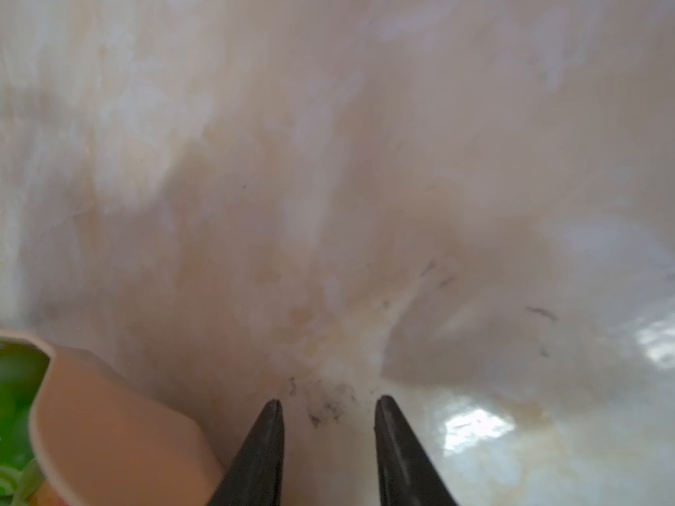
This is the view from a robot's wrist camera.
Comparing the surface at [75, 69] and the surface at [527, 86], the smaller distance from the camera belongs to the surface at [527, 86].
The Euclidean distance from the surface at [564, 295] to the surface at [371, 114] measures 2.6 inches.
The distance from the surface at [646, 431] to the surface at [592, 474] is 0.7 inches.
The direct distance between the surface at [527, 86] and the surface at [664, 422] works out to 3.2 inches.
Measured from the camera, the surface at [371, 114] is 3.6 inches away.
